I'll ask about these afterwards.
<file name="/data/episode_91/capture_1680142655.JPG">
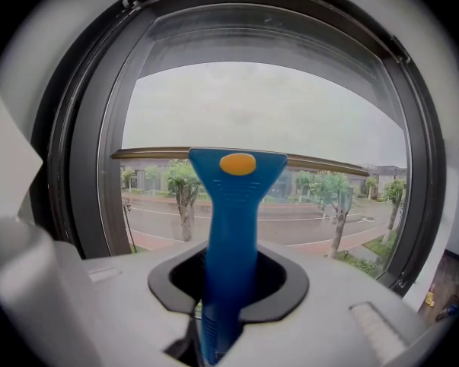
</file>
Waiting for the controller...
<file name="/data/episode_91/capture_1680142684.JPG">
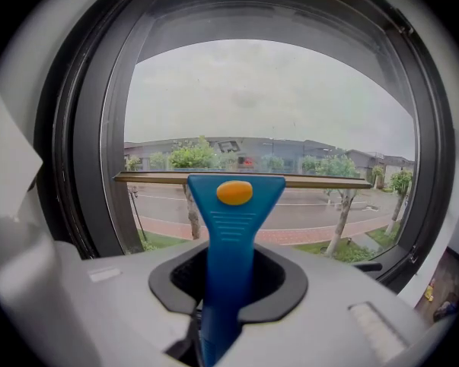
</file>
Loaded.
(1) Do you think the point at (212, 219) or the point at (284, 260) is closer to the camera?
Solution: point at (284, 260)
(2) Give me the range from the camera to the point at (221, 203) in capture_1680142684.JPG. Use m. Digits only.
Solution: 0.088
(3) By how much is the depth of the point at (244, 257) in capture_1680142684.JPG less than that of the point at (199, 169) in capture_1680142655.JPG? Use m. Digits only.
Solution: 0.025
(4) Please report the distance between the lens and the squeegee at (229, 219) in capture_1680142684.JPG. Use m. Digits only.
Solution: 0.080
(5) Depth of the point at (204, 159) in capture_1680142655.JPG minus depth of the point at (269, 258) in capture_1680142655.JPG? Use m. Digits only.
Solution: 0.031
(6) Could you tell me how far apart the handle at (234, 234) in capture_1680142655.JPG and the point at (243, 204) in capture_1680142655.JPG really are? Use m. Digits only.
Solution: 0.023
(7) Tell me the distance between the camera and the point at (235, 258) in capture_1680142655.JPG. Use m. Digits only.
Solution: 0.071
